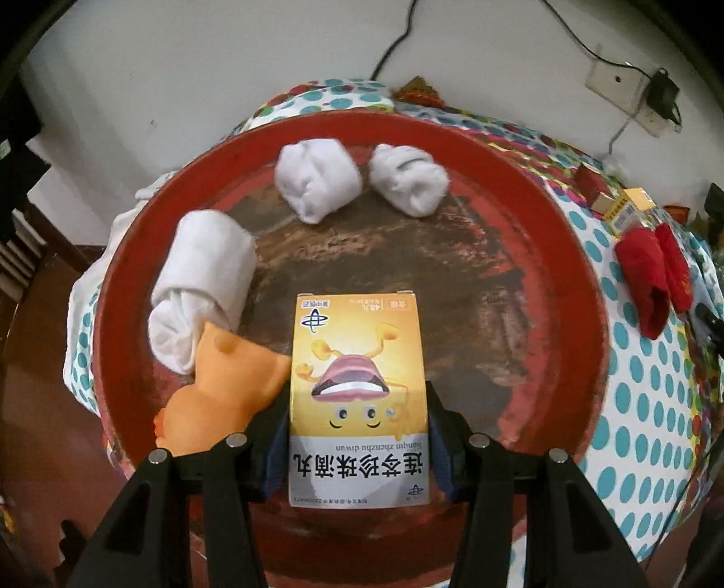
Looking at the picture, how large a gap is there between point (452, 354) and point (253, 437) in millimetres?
113

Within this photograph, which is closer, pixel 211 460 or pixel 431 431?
pixel 211 460

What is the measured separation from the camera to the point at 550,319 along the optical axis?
0.509 ft

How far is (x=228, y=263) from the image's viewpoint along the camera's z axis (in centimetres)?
12.8

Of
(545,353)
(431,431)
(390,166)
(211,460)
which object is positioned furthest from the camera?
(390,166)

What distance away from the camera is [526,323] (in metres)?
0.155

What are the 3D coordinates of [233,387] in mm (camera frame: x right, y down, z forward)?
(-49, 30, 100)

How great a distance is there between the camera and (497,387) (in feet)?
0.454

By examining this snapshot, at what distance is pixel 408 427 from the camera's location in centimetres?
9.1

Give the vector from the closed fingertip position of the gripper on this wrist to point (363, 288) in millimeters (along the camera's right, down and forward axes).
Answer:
(4, -48, 35)

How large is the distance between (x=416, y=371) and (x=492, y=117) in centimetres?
39.0

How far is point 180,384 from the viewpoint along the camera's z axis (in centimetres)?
13.7

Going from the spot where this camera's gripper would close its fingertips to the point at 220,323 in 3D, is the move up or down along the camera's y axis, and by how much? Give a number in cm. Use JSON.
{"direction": "up", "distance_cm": 2.9}

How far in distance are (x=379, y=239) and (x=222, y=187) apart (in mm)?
147

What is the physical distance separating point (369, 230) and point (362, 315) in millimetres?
96

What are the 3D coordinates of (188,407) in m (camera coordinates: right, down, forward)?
(-0.067, 0.038, 0.092)

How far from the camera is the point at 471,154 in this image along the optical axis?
192 millimetres

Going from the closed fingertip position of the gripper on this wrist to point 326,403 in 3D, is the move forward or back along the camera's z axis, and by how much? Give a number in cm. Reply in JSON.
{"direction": "back", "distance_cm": 3.6}

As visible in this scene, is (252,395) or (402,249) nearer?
(252,395)

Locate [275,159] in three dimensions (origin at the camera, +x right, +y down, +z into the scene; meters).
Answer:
(-0.074, -0.138, 0.218)

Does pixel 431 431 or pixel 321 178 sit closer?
pixel 431 431

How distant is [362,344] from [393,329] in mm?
13

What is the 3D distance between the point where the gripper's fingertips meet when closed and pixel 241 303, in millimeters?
77

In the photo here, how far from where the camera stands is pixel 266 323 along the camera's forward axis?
156mm

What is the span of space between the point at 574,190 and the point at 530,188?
14.0 cm

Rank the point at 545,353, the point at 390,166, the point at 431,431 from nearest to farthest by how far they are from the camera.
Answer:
the point at 431,431
the point at 545,353
the point at 390,166

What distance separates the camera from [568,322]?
0.472 ft
